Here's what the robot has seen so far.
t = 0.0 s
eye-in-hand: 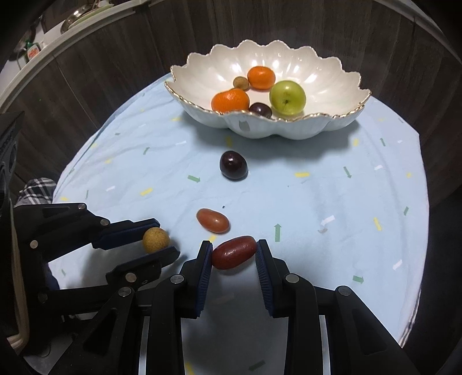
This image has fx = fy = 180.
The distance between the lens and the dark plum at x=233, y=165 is 167 mm.
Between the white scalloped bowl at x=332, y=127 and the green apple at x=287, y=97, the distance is 66 mm.
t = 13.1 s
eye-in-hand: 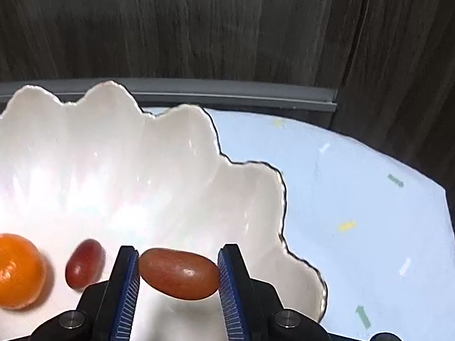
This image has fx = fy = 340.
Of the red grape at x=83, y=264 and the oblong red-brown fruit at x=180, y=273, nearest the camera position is the oblong red-brown fruit.
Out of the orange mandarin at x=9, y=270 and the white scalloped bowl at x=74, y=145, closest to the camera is the orange mandarin.
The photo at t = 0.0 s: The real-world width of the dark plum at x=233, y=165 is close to 27 mm.
